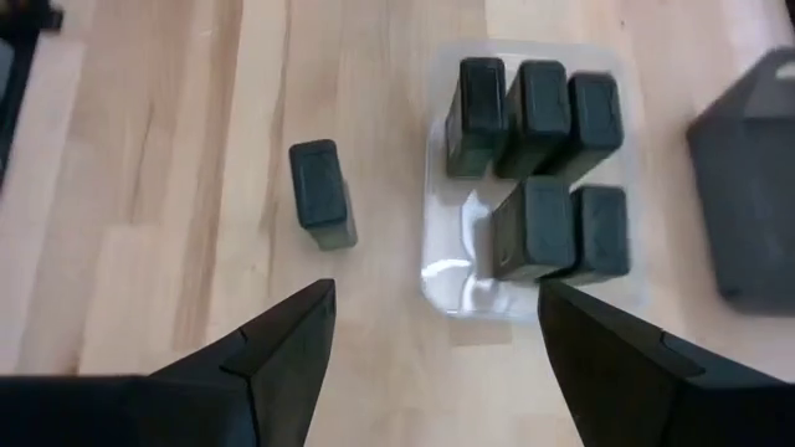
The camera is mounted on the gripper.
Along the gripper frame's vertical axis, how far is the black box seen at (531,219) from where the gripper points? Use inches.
down: 1.1 in
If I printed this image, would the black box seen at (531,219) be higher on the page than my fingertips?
yes
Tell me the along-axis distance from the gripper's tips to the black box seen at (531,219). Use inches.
5.4 in
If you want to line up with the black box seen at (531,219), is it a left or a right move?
right
